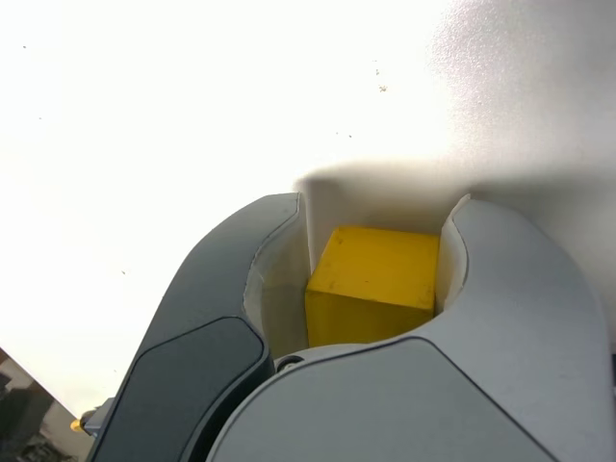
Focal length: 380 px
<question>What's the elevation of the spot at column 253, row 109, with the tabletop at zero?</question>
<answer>0.0 in</answer>
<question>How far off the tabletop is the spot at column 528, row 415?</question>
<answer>3.6 in</answer>
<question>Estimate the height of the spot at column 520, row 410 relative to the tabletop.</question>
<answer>3.6 in</answer>
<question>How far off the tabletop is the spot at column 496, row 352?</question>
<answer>3.2 in</answer>
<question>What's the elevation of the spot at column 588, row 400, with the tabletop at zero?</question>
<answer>3.4 in</answer>
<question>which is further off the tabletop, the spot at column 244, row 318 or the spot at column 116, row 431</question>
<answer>the spot at column 116, row 431</answer>
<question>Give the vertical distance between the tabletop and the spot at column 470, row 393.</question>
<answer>3.6 in</answer>
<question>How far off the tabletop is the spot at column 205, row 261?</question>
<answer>2.7 in</answer>
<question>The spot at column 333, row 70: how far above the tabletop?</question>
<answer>0.0 in</answer>
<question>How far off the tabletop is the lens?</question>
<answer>5.1 in</answer>
